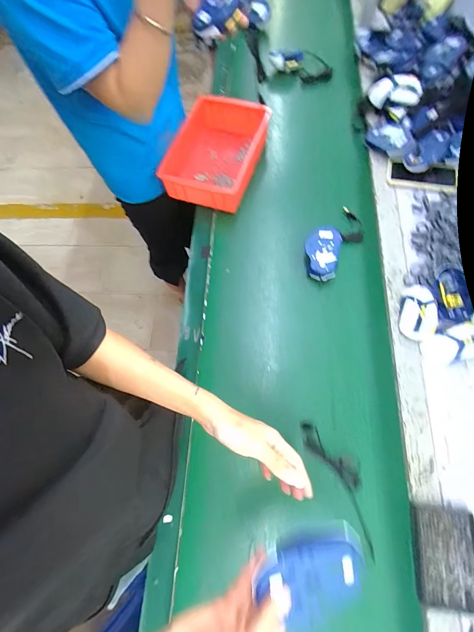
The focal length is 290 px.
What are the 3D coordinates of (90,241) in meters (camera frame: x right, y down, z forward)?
(-0.827, -0.421, 1.617)

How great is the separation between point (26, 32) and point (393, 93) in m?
0.79

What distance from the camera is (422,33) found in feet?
2.36

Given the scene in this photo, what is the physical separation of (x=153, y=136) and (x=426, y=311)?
2.318ft

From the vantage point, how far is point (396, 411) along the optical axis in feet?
1.78

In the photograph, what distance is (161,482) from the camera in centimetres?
41.1

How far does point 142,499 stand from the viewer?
366 mm

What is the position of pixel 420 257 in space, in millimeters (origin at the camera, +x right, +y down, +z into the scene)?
(406, -129, 636)

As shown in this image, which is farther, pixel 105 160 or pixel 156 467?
pixel 105 160

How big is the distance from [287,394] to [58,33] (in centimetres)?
69.6

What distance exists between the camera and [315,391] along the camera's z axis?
576mm

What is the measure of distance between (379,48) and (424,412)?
0.99 m

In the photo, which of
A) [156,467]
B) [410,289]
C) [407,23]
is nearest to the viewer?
[156,467]

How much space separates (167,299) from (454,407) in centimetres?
125.1

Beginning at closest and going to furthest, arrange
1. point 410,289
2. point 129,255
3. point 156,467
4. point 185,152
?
1. point 156,467
2. point 410,289
3. point 185,152
4. point 129,255

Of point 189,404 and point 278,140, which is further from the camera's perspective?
point 278,140

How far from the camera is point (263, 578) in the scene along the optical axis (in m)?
0.29

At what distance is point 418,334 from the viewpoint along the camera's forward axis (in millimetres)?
576

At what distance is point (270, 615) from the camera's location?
0.899 feet

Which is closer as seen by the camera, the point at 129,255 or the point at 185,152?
the point at 185,152

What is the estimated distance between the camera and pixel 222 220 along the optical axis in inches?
29.29

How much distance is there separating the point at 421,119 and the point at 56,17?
0.78 metres

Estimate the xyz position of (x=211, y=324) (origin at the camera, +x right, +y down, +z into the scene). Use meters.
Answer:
(-0.057, 0.020, 0.646)
